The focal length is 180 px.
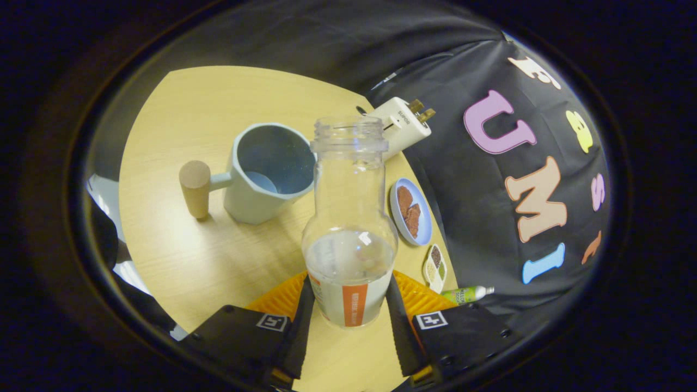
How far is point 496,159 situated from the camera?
1.764 feet

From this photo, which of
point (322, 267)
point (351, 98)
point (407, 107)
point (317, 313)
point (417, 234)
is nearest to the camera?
point (322, 267)

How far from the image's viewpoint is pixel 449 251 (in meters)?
0.76

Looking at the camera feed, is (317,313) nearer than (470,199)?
Yes

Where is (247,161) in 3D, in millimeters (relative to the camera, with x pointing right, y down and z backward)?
(-128, -58, -184)

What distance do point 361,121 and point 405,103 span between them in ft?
1.33

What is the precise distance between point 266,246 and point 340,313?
136 mm

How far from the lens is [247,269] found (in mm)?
166

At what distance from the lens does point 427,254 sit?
46.1 centimetres

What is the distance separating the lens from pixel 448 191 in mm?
731

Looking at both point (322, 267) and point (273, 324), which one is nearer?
point (273, 324)

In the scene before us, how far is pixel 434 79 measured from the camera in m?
0.59

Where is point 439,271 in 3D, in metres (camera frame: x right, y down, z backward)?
(0.261, 0.239, -0.454)

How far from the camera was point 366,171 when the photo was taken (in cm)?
8.5

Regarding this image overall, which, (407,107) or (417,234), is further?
(417,234)

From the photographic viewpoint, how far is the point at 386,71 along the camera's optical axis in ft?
2.05

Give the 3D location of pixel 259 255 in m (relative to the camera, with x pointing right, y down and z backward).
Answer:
(-0.112, 0.073, -0.185)

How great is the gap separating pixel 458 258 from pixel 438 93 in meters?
0.92

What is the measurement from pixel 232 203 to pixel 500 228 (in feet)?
2.90

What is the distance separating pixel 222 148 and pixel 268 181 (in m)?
0.10

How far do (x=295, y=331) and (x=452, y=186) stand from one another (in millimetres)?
824

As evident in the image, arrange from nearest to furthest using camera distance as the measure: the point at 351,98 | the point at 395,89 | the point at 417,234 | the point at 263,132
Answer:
1. the point at 263,132
2. the point at 417,234
3. the point at 351,98
4. the point at 395,89

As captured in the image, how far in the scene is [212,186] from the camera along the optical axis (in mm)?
106
